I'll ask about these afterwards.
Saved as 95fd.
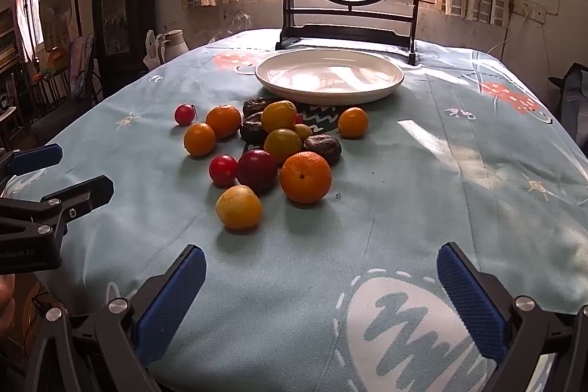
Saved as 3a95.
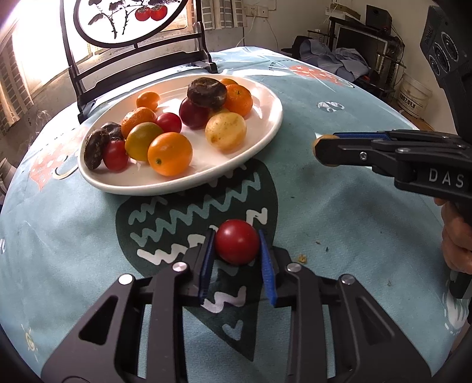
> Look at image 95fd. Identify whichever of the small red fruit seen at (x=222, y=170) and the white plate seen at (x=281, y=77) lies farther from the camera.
The white plate
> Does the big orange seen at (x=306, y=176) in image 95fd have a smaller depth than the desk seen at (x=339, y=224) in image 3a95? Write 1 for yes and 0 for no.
0
